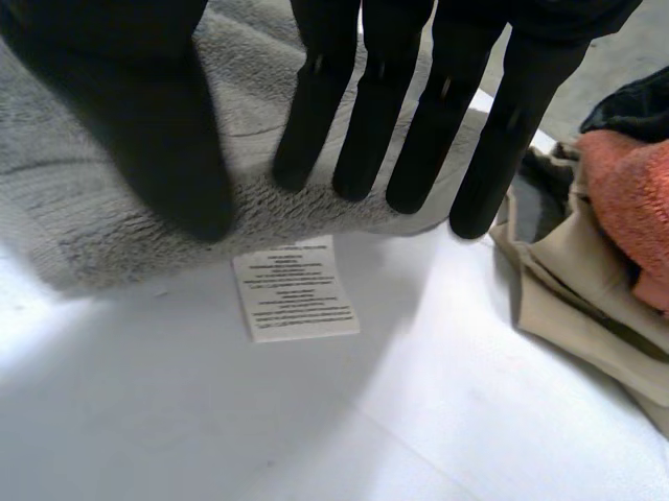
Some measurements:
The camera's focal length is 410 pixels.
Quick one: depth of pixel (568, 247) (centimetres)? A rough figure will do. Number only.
19
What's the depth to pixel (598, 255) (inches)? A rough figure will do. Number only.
7
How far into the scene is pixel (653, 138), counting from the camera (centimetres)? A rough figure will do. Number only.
22
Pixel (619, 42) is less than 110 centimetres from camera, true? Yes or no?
yes
